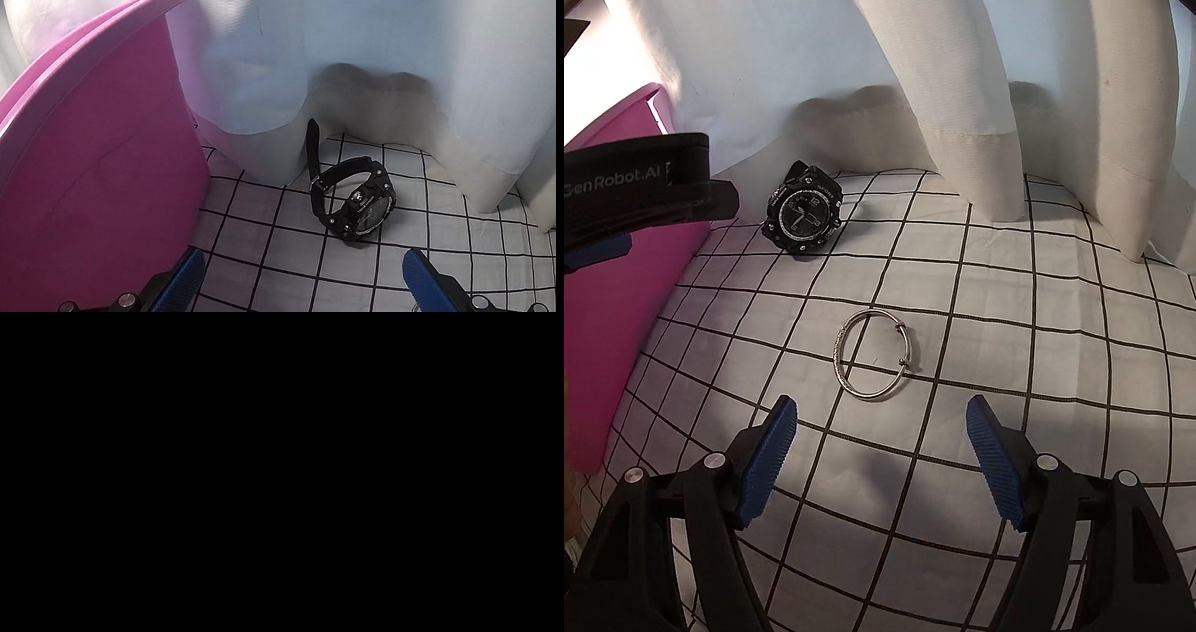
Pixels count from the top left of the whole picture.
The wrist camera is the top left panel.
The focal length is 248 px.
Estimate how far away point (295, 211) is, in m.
0.223
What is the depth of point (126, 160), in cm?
10.9
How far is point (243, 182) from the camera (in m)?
0.243
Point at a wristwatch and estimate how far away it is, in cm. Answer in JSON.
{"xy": [353, 203], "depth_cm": 17.0}
